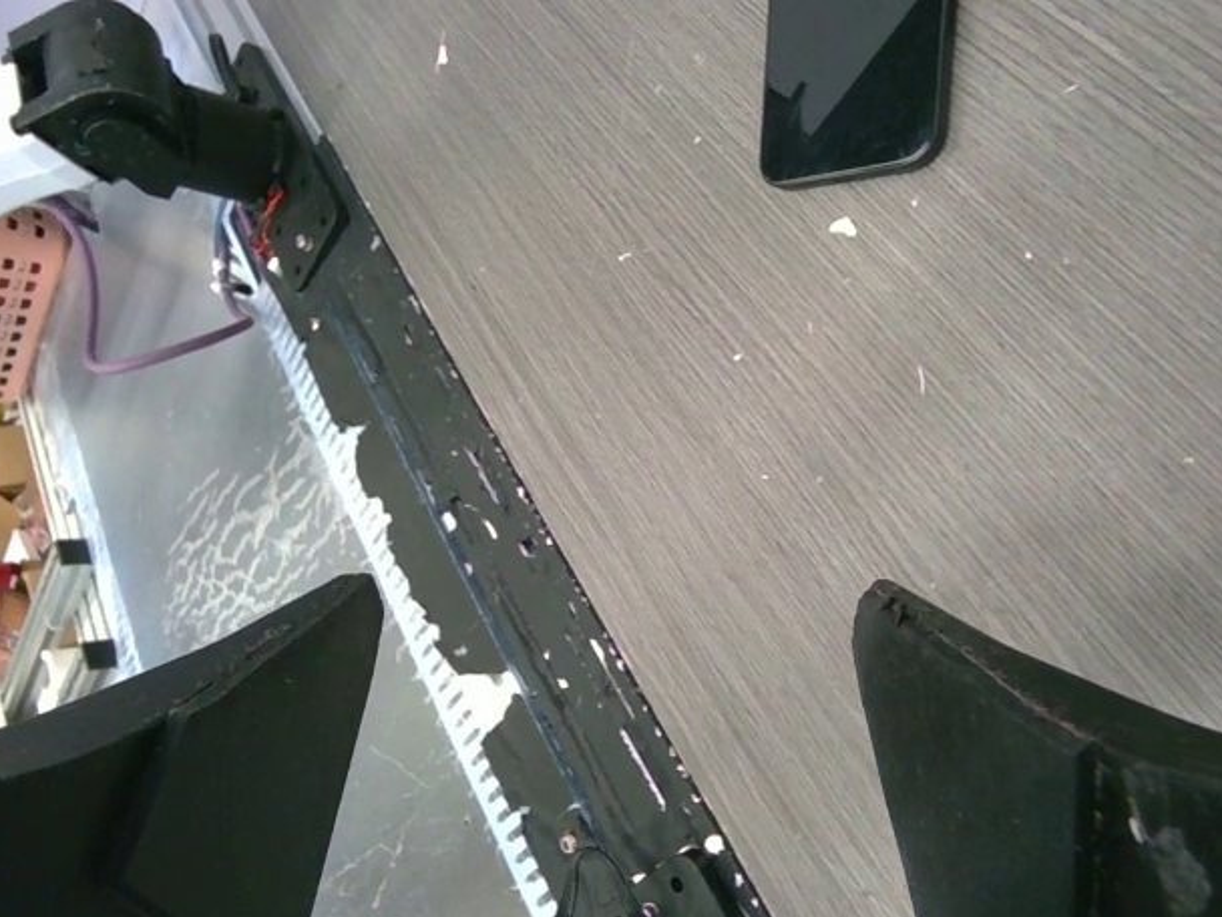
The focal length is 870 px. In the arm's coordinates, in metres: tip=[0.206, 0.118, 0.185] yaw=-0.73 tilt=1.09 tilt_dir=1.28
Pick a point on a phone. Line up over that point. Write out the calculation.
Phone: pixel (859, 51)
Where the gripper would land: (958, 570)
Gap right in the picture ≈ -0.025 m
Gap up in the picture ≈ 0.184 m
Picture right, in the arm's axes = (cos(yaw), sin(yaw)) = (cos(-0.73), sin(-0.73)) = (0.745, -0.667)
Picture up, in the arm's axes = (-sin(yaw), cos(yaw)) = (0.667, 0.745)
Move = gap right × picture right + gap up × picture up = -0.025 × (0.745, -0.667) + 0.184 × (0.667, 0.745) = (0.104, 0.154) m
Target = tip + move = (0.206, 0.118) + (0.104, 0.154) = (0.310, 0.272) m
Distance to move = √(0.104² + 0.154²) = 0.186 m
Lined up before moving (within 0.02 m)? 0.186 ≥ 0.02, so no
